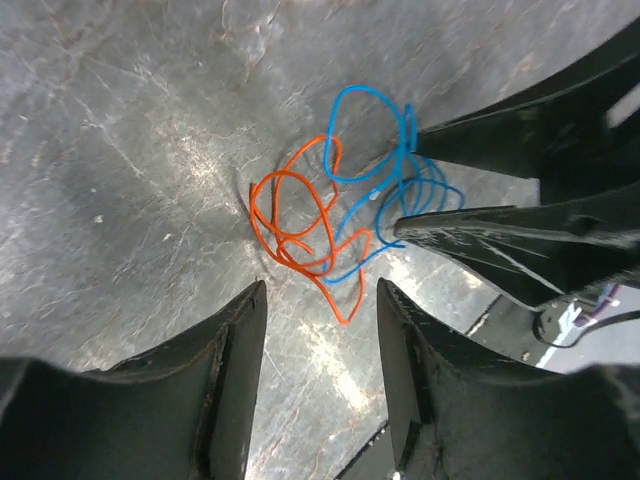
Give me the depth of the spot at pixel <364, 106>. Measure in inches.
8.0 in
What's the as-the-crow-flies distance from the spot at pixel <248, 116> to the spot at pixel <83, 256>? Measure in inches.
3.4 in
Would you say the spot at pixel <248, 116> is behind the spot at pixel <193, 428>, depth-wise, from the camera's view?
yes
